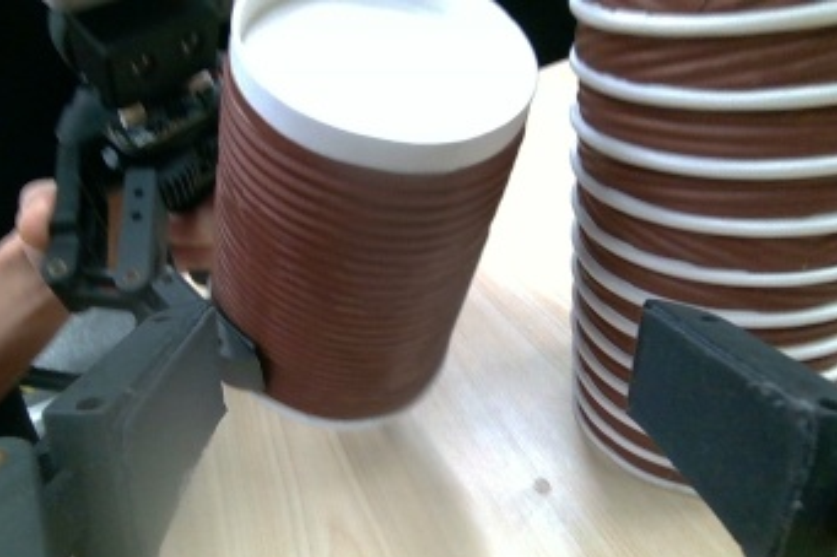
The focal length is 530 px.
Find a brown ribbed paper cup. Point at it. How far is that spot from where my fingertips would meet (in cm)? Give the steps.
Where the fingertips would meet: at (419, 334), depth ≈ 11.2 cm
Brown ribbed paper cup: at (379, 92), depth ≈ 10.8 cm
Ahead = object depth − fingertip depth = 10.8 − 11.2 = -0.4 cm
Right of the fingertips ≈ -0.8 cm
Down from the fingertips ≈ -5.0 cm
Distance = √(ahead² + right² + down²) = √((-0.4)² + (-0.8)² + (-5.0)²) = 5.1 cm
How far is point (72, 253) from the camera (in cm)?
15.9
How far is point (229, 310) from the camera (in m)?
0.149
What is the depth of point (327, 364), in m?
0.145
